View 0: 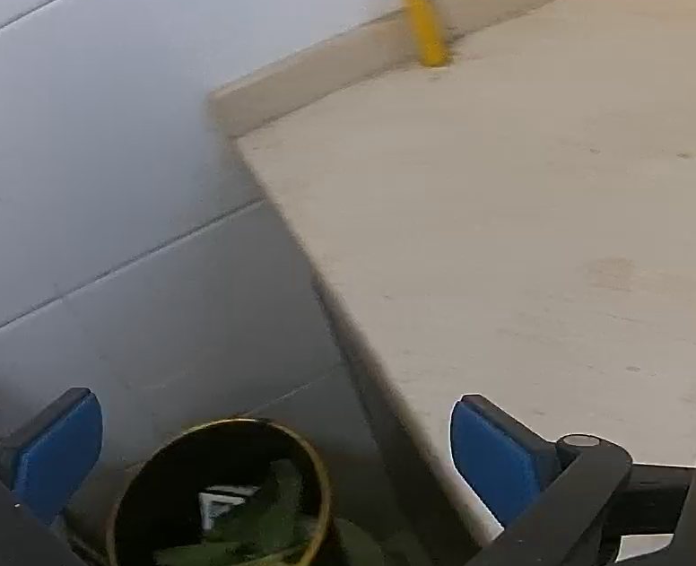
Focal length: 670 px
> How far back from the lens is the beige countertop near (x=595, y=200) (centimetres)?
37.9 centimetres
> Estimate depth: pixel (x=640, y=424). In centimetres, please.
27.2 centimetres
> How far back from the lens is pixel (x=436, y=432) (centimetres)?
29.9 centimetres
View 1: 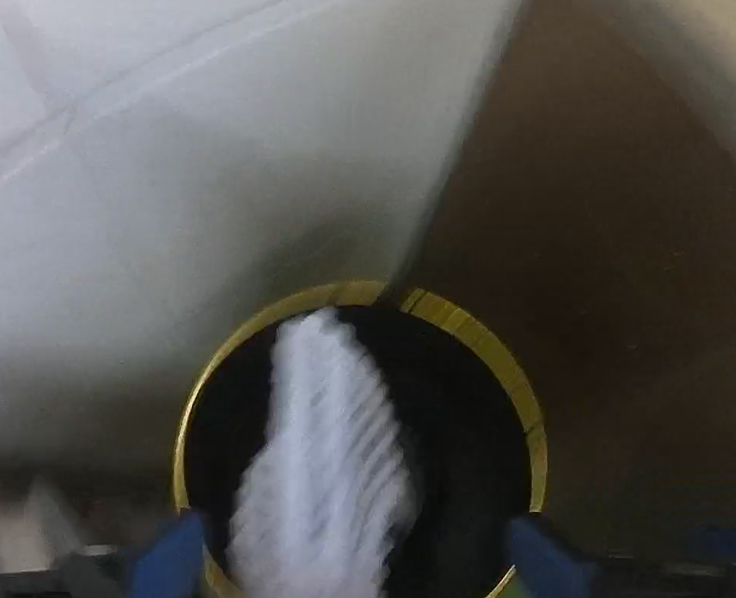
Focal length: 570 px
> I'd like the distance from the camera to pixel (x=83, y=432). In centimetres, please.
36.0 centimetres
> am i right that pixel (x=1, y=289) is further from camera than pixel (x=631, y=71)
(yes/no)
No
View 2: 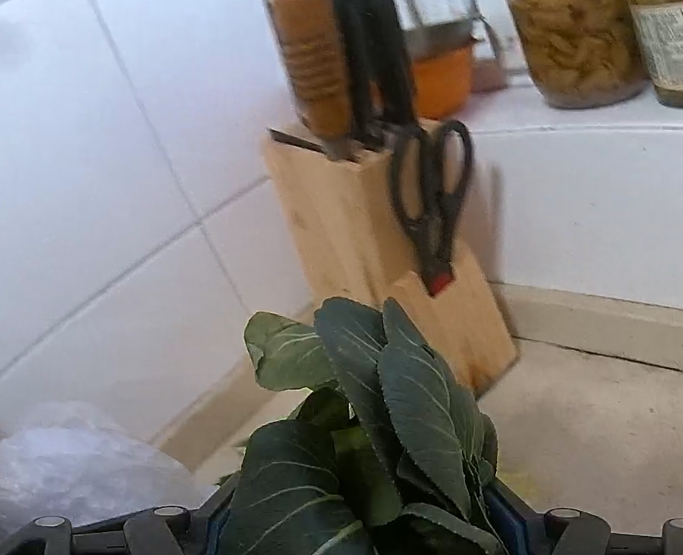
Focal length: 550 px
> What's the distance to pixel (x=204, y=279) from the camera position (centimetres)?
45.8 centimetres
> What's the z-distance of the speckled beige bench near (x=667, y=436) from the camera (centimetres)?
28.1 centimetres
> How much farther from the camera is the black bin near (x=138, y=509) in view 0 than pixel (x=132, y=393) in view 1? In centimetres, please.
28.8 centimetres
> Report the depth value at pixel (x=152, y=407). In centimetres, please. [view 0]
72.0 centimetres
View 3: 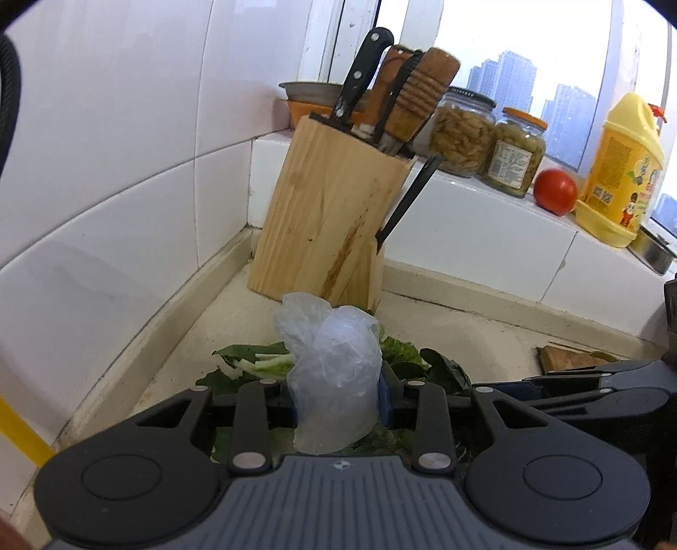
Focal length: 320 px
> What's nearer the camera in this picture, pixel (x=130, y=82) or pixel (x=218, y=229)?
Pixel (x=130, y=82)
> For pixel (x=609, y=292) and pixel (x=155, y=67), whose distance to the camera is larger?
Pixel (x=609, y=292)
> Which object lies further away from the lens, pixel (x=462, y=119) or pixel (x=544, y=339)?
Pixel (x=544, y=339)
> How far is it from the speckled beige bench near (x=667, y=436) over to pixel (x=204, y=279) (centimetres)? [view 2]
37.4 centimetres
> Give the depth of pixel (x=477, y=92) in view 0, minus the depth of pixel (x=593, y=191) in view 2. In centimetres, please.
17.6 centimetres
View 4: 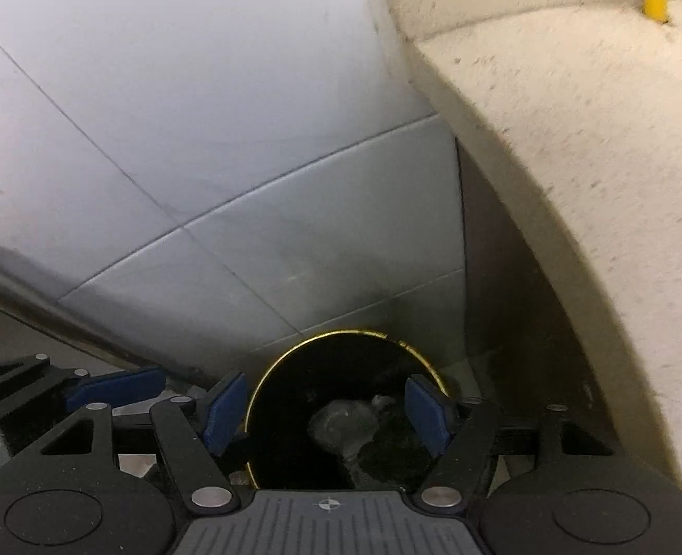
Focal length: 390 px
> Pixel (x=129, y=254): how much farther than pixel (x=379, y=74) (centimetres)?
7.6 centimetres
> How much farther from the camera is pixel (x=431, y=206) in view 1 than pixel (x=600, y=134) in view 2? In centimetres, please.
15.3 centimetres
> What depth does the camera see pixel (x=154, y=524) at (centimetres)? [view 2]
8.6 centimetres
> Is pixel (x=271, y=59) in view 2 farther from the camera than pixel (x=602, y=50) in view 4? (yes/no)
Yes
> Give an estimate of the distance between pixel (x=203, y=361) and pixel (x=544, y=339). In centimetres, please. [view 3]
46.2 centimetres
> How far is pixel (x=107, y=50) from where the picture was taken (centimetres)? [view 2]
38.0 centimetres
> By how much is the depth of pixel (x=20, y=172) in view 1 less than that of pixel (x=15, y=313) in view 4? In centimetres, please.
10.8 centimetres
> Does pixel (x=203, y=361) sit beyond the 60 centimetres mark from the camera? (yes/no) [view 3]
No
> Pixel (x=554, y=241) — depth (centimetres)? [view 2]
37.0 centimetres
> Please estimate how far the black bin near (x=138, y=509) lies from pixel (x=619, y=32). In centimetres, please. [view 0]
65.5 centimetres
